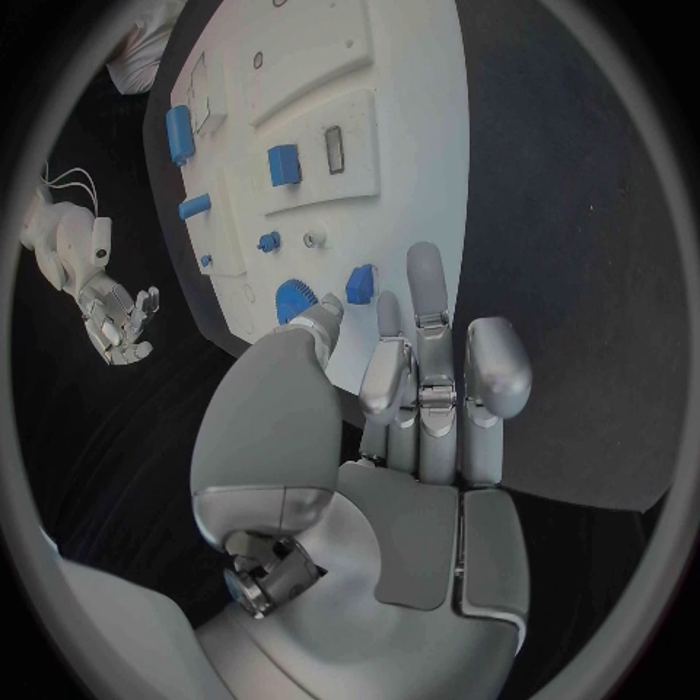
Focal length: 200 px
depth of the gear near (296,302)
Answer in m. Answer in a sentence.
The z-distance from the camera to the gear near (296,302) is 0.182 m.
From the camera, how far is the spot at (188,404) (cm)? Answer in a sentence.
From the lens, the spot at (188,404) is about 74.9 cm away.
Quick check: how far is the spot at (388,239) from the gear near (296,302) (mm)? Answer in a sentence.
Measured point to point, the spot at (388,239) and the gear near (296,302) are 100 mm apart.
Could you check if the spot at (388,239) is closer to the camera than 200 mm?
yep
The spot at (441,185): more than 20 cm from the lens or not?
nope
